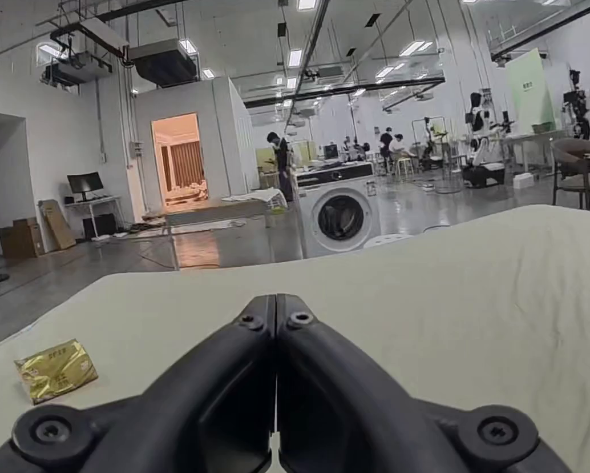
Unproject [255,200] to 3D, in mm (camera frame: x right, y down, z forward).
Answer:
(-273, -243, 2210)

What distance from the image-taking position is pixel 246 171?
737.8 centimetres

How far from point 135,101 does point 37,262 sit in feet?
14.51

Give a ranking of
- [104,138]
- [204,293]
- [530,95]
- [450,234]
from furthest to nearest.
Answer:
1. [104,138]
2. [530,95]
3. [450,234]
4. [204,293]

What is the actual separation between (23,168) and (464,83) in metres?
9.23

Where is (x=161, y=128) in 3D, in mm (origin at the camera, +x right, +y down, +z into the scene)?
(-3216, -2475, 6954)

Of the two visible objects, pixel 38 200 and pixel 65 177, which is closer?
pixel 38 200

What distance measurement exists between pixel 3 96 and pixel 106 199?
2819 mm

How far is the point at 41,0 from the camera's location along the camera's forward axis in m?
4.17

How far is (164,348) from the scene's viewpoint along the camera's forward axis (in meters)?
0.70

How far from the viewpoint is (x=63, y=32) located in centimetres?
362.0

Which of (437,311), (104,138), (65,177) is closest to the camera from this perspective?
(437,311)

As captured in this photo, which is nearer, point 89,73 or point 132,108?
point 89,73

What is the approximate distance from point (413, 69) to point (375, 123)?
2162 millimetres

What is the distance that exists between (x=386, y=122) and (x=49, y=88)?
822.4 cm

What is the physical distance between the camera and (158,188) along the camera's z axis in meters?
7.01

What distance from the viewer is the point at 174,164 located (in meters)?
7.18

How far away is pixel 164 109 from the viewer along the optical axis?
6.62 metres

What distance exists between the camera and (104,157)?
6.03 meters

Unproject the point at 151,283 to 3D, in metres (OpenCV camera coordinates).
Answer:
(-0.540, 0.200, 1.164)

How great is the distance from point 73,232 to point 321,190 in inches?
207.79

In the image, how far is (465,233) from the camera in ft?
3.84
